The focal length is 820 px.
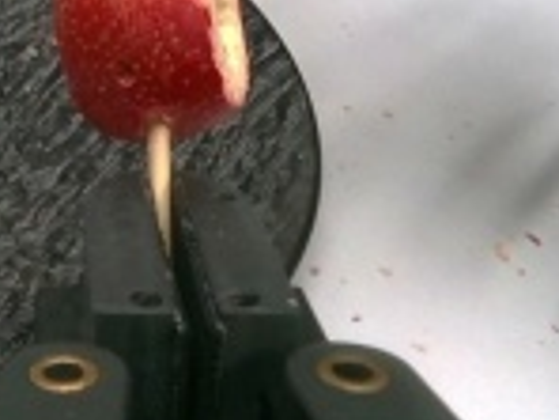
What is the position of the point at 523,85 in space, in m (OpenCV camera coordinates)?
(0.077, -0.042, 0.298)

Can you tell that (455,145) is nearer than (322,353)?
No

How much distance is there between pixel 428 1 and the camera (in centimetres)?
32.0

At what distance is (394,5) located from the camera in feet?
1.016

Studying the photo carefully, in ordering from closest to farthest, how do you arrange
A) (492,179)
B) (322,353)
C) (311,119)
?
(322,353), (311,119), (492,179)

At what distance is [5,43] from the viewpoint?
0.212m

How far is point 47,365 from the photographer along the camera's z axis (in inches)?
2.80

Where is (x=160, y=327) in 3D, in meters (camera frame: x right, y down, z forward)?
(-0.012, 0.011, 0.078)

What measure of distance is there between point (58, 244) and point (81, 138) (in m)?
0.036

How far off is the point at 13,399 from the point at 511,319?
17.1 centimetres

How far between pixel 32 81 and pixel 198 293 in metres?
0.141

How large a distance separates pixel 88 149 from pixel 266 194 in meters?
0.044

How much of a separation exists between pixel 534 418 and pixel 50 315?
0.464ft

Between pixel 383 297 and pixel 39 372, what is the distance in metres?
0.145

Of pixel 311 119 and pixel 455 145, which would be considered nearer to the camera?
pixel 311 119

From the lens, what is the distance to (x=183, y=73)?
0.306 ft

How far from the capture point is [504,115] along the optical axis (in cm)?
28.1

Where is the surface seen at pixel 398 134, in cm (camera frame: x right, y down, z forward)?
(3.3, -2.2, 25.7)

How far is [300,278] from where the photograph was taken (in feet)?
0.667

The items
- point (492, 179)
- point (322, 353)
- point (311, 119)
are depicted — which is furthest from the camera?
point (492, 179)

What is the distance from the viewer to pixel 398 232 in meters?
0.227

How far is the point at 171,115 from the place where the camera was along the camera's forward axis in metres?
0.096
